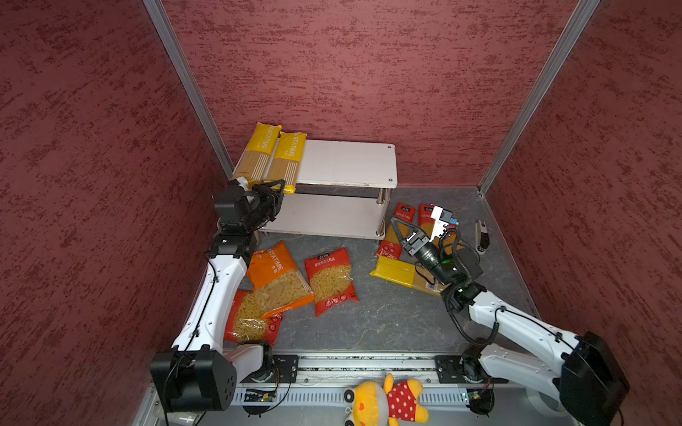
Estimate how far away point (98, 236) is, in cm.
57.6
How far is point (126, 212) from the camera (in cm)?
64.7
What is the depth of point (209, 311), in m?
0.438
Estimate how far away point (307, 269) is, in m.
0.937
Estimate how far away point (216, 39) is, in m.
0.786
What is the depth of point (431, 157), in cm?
113.0
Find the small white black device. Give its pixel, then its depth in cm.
(482, 237), 102.4 cm
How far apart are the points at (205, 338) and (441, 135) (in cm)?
101.3
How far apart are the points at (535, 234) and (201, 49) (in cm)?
128.8
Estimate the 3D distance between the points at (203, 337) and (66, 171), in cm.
44.3
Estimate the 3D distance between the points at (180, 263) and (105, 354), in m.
0.309
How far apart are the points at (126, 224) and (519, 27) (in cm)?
121.6
